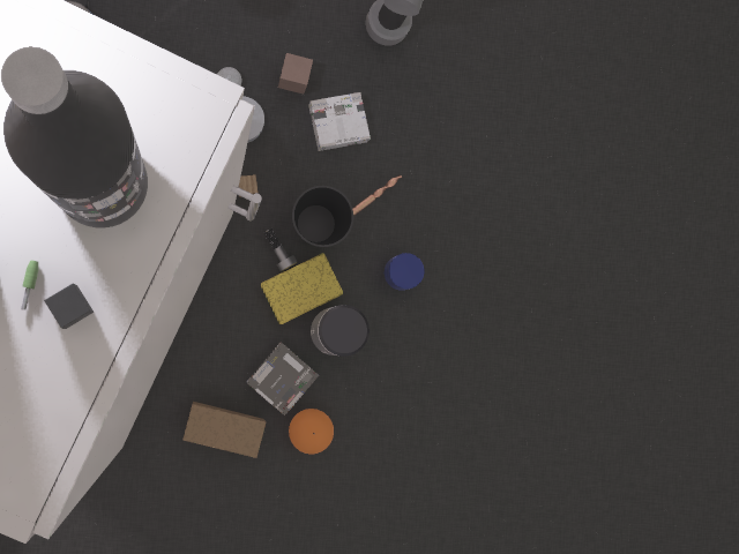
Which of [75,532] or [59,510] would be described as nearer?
[59,510]

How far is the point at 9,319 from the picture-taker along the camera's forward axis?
72.2 cm

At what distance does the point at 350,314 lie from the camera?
131.9 centimetres

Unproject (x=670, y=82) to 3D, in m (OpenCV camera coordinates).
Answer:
(0.503, -0.326, 1.554)

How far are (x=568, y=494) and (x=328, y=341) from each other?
481mm

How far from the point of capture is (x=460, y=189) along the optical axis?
147.6 cm

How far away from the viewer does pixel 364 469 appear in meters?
1.417

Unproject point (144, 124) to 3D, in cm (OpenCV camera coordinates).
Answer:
(-18.7, -12.7, 75.2)

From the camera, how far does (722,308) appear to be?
60.67 inches

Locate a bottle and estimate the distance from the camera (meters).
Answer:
(72,139), 0.516 meters

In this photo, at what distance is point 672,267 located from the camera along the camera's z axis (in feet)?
5.023

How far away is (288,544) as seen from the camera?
138.8 cm

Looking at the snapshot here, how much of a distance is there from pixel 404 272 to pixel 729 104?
0.642m

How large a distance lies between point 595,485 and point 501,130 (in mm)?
589

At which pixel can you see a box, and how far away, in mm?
(282, 379), 1376 mm

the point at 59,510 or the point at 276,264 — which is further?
the point at 276,264

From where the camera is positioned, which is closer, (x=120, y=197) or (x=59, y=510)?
(x=120, y=197)

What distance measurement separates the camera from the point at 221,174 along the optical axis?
760 mm

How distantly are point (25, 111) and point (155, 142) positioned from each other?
293 millimetres
